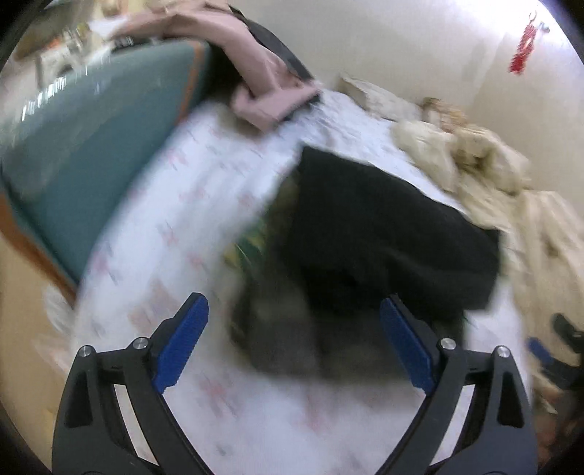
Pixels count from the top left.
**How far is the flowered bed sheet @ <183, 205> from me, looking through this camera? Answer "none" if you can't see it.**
0.287 meters

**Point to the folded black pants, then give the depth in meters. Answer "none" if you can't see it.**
<383, 234>, 0.172 meters

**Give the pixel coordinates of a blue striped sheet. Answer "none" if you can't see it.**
none

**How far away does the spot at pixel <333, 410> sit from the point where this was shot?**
0.198 meters

